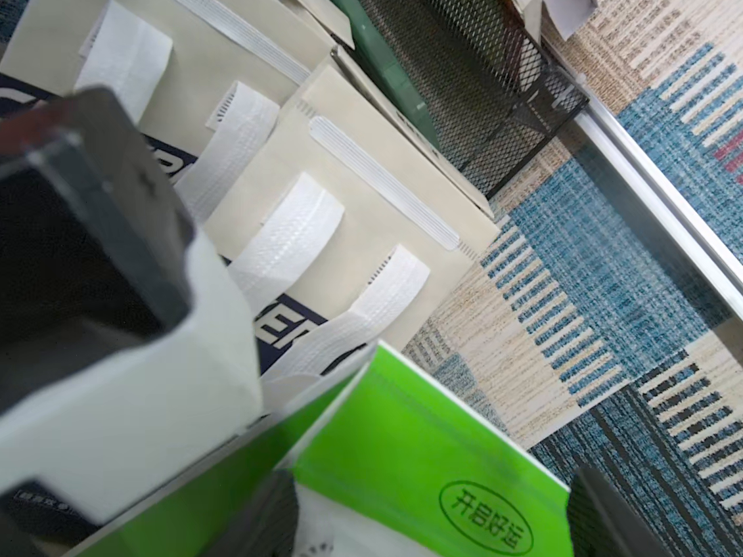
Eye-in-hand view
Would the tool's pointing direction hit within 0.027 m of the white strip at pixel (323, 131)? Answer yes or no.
No

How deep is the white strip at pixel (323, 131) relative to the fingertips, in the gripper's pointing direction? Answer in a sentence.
To be level with the white strip at pixel (323, 131), the gripper must still advance 0.132 m.

